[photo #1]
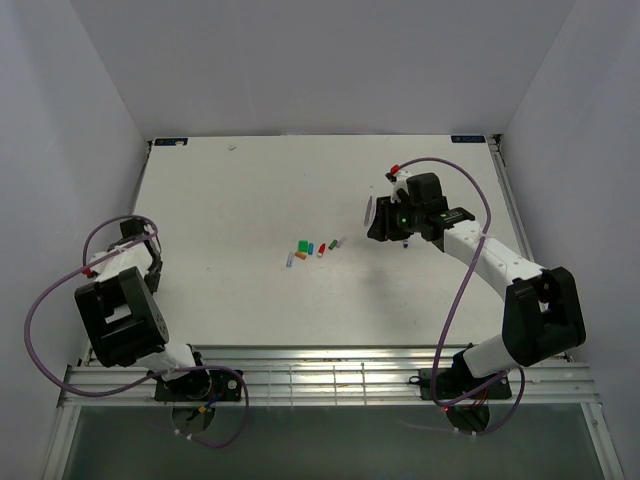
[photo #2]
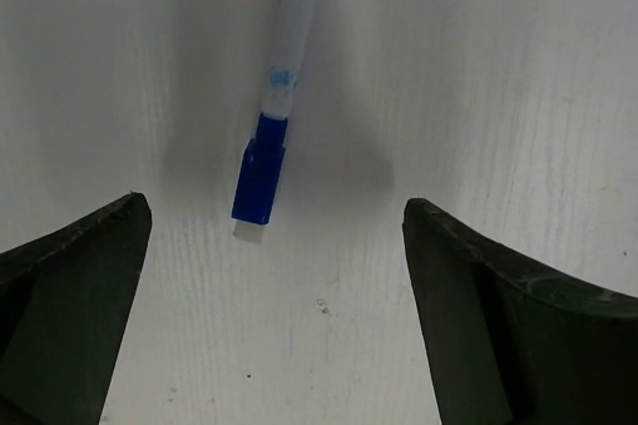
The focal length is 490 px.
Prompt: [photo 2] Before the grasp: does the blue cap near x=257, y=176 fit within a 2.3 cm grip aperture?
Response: Yes.

